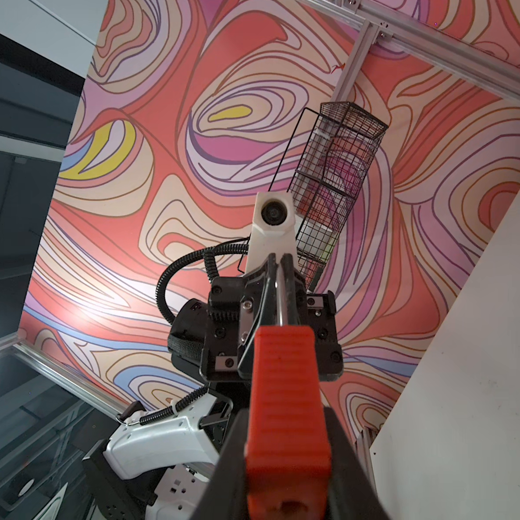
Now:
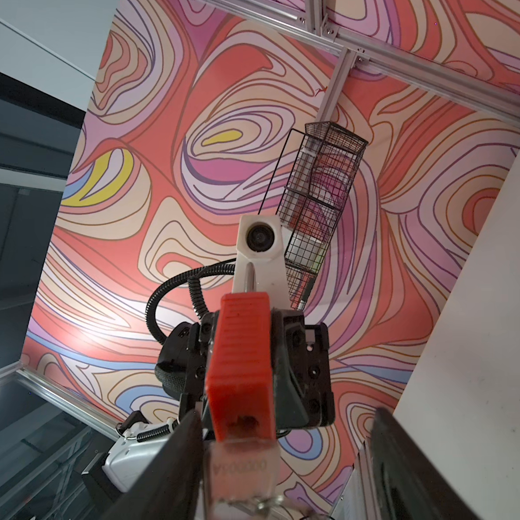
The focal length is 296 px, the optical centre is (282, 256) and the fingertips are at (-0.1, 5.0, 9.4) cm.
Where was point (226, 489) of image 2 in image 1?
out of view
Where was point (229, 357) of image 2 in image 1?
[273, 422]
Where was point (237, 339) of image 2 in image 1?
[281, 395]
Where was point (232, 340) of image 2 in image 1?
[275, 396]
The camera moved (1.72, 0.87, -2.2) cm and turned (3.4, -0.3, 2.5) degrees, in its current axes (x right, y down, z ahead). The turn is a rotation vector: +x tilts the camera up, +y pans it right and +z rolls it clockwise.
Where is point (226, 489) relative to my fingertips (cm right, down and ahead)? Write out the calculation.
Same point in image 1: out of view, so can't triangulate
Depth ≈ 8.7 cm
Right of the camera ≈ -1.6 cm
Down from the camera ≈ 6.5 cm
Offset = (right, down, depth) − fingertips = (-1.6, 6.5, 8.7) − (-0.1, 5.0, 9.4) = (-1.5, 1.5, -0.7) cm
Between the fingers? yes
